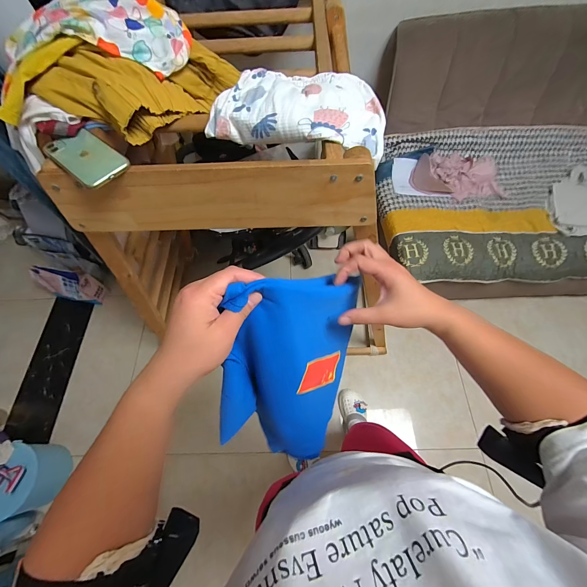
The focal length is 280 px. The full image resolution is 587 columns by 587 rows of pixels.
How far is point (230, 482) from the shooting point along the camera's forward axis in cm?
123.9

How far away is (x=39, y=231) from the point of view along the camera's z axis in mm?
1473

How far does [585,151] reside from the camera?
1453 mm

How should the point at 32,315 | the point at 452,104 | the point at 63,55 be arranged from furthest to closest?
1. the point at 32,315
2. the point at 452,104
3. the point at 63,55

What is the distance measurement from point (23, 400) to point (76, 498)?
1.66m

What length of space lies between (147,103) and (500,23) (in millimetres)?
1510

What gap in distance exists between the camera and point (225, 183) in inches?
18.50

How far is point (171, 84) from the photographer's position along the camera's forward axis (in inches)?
20.28

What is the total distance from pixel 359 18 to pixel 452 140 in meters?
0.71

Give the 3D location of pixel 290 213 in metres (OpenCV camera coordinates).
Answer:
(-0.006, -0.153, 0.536)

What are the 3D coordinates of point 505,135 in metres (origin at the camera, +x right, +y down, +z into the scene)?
(1.124, -0.836, 1.490)

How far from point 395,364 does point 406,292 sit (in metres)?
1.24

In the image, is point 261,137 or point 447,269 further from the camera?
point 447,269

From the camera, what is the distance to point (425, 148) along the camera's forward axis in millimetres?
1433

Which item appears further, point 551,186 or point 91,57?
point 551,186

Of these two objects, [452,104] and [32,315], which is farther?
[32,315]

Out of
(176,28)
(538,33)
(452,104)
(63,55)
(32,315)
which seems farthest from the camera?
(32,315)

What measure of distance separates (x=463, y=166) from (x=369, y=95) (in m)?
1.20

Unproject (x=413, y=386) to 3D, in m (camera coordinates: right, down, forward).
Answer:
(0.597, 0.463, 1.395)

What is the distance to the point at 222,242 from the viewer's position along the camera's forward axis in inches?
63.82

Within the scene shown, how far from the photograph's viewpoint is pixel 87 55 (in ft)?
1.52

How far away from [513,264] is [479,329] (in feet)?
4.02

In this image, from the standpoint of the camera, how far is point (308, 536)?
0.735 ft
